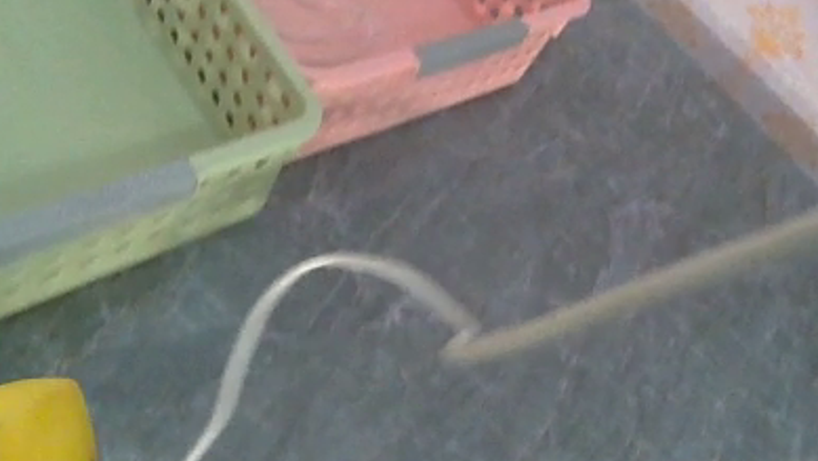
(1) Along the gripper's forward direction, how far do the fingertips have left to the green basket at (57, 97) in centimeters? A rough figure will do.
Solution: ~29 centimeters
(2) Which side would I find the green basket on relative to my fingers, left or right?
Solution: left
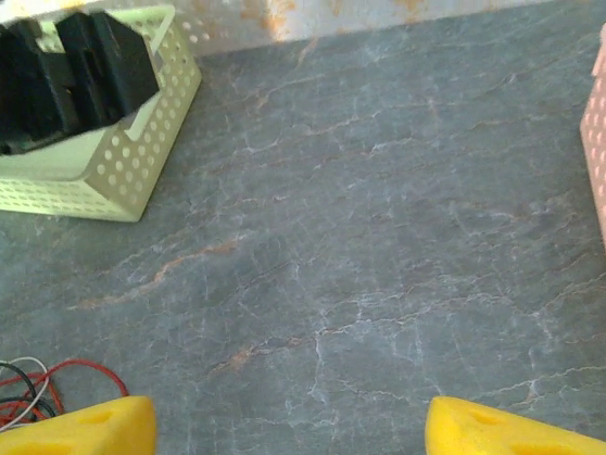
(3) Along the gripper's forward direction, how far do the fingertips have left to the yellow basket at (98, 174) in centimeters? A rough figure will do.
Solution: ~28 centimeters
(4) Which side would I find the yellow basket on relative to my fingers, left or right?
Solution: left
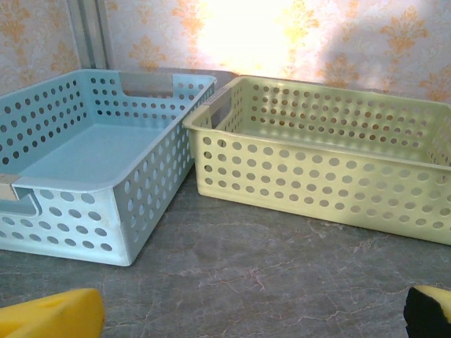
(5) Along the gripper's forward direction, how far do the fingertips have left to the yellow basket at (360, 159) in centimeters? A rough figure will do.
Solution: ~18 centimeters
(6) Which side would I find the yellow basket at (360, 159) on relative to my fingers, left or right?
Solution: right
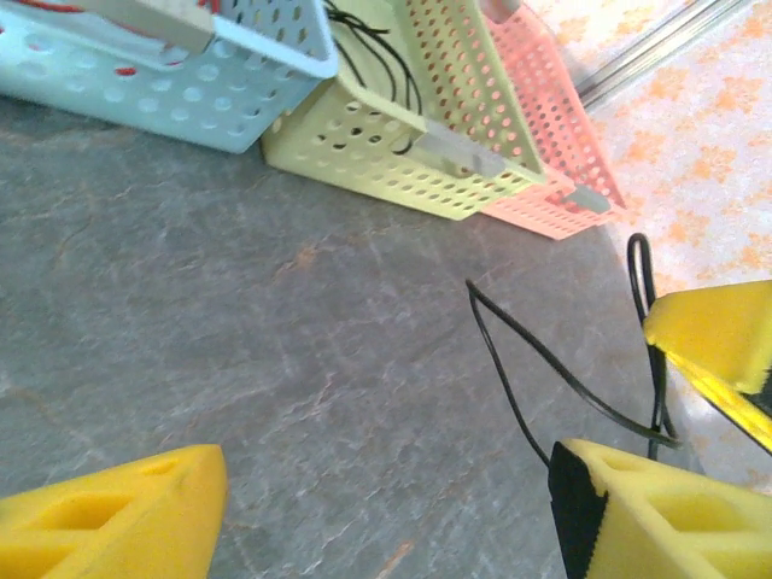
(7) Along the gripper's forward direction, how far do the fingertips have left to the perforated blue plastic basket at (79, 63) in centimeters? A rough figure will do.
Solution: ~14 centimeters
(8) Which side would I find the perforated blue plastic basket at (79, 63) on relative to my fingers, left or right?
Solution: left
